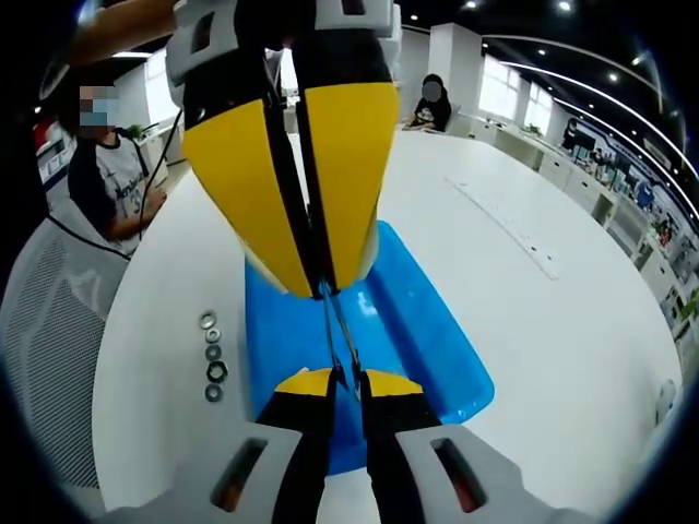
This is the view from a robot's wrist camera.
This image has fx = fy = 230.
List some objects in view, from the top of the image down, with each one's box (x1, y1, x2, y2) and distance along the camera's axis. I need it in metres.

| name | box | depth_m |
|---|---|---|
| white cabinet | [448, 114, 474, 139] | 3.110 |
| white cabinet | [471, 119, 498, 145] | 2.465 |
| white power strip | [446, 178, 559, 281] | 0.265 |
| blue plastic tray | [246, 222, 495, 474] | 0.184 |
| metal washer | [199, 310, 217, 330] | 0.178 |
| metal washer | [205, 327, 221, 344] | 0.168 |
| metal washer | [205, 344, 222, 362] | 0.157 |
| metal washer | [204, 384, 223, 403] | 0.132 |

